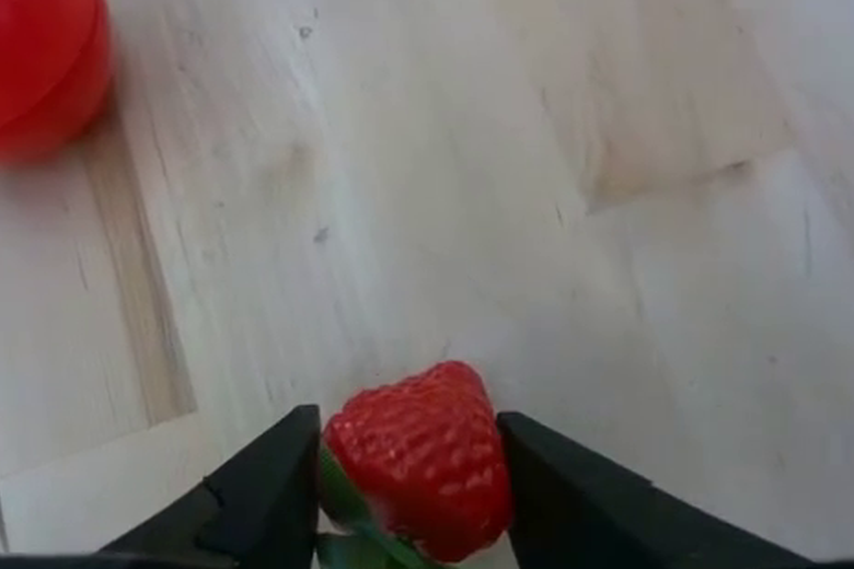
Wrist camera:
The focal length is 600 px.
grip width for the red strawberry:
2 cm
the red strawberry camera depth:
8 cm
